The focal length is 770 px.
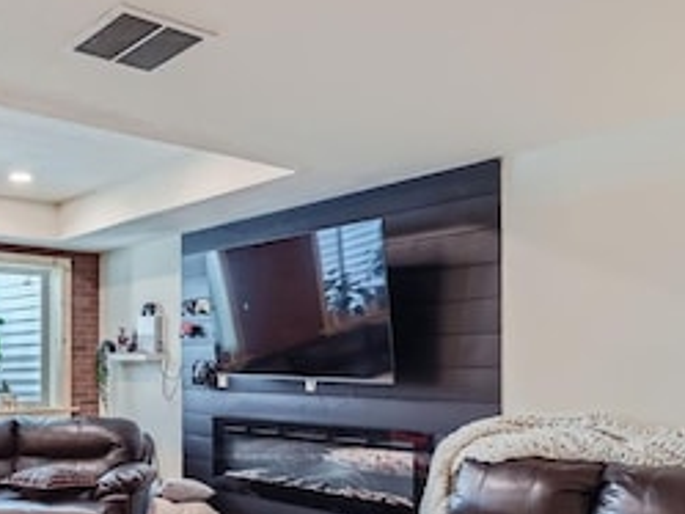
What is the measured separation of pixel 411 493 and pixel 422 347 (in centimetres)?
74

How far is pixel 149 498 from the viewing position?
4905 millimetres

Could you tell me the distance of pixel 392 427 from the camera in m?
4.16

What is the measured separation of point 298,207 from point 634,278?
188 cm

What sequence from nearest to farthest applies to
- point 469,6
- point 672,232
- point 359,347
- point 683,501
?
1. point 469,6
2. point 683,501
3. point 672,232
4. point 359,347

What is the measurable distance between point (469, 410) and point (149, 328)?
8.63 ft

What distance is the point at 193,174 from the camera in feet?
14.7

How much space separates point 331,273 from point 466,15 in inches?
77.9

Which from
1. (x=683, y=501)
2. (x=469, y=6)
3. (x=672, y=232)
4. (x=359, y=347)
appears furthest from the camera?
(x=359, y=347)

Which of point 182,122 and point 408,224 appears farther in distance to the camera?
point 408,224

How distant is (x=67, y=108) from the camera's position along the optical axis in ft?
9.05

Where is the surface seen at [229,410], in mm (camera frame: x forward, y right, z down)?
(5000, -736, 1012)

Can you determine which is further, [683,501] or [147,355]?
[147,355]

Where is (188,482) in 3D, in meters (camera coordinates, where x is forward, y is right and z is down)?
(4.89, -1.00, 1.48)

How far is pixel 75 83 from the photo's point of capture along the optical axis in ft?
8.29

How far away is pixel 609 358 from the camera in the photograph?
11.7ft

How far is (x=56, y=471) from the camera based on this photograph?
14.1 ft

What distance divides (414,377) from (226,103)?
186 cm

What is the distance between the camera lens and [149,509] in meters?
4.76

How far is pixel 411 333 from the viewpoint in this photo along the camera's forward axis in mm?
4152

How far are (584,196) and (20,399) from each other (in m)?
4.19

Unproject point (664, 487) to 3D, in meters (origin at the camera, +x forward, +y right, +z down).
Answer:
(2.93, 1.06, 0.81)

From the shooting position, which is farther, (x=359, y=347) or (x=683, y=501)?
(x=359, y=347)
